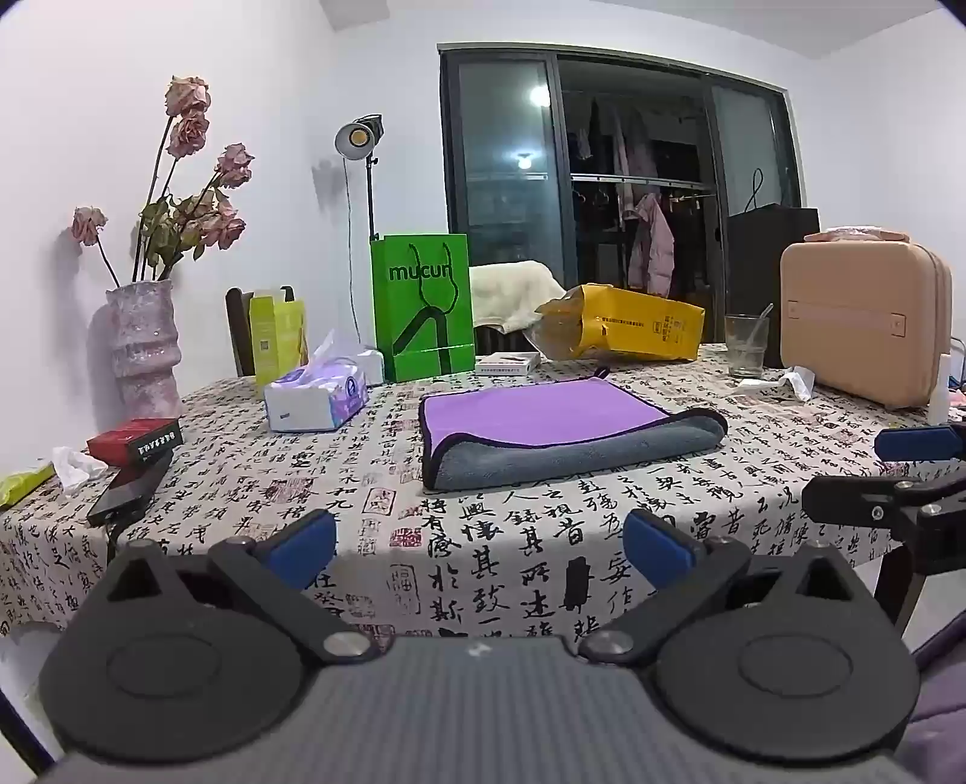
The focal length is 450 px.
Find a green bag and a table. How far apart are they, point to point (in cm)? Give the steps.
Green bag: pixel (422, 308), depth ~ 81.9 cm
Table: pixel (543, 543), depth ~ 28.9 cm
Gap in the image plane ~ 30.7 cm
Depth gap = 81.9 - 28.9 = 53.0 cm
Distance = sqrt(gap in the image plane**2 + depth gap**2) = sqrt(30.7**2 + 53.0**2) = 61.2 cm
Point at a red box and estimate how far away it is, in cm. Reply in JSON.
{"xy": [134, 440], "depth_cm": 43.7}
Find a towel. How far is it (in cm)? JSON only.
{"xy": [543, 423], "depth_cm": 51.4}
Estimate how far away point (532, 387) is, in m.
0.681
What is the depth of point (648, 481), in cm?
35.4
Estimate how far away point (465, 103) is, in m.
2.135
